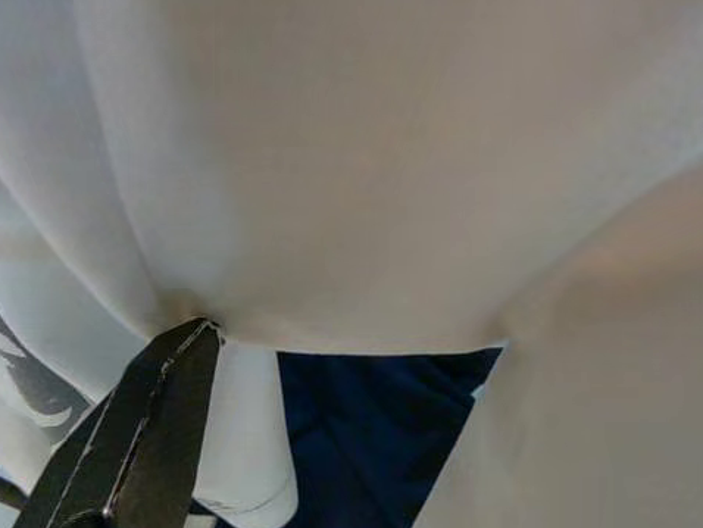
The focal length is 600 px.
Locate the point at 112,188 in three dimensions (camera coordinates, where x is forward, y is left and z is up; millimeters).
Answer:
(80, 32, 10)

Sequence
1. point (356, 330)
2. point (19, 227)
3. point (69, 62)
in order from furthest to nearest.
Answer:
point (356, 330) > point (19, 227) > point (69, 62)

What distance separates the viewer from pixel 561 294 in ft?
0.303

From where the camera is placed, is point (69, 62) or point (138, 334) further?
point (138, 334)

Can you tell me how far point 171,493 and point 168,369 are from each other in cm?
1.7

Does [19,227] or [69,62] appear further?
[19,227]

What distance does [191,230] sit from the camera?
0.085 meters

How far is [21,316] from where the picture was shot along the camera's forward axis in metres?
0.108

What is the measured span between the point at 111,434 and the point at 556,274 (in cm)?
6.7

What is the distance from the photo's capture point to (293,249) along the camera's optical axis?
8.8cm

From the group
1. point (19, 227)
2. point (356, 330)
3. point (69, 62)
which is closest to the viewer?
point (69, 62)

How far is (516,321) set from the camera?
0.100 meters

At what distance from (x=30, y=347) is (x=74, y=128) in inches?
2.65

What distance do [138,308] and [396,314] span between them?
0.145 ft

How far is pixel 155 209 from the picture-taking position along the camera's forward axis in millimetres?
83

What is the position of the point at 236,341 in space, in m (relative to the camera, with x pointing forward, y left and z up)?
(0.110, 0.021, -0.014)

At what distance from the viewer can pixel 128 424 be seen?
75 millimetres

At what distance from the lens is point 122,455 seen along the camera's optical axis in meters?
0.072

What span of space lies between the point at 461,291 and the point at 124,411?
0.053 m

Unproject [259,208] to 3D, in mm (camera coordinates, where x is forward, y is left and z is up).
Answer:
(81, 13, 8)

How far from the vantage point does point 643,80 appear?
71 mm

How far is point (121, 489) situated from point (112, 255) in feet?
0.117

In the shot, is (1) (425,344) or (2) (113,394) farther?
(1) (425,344)
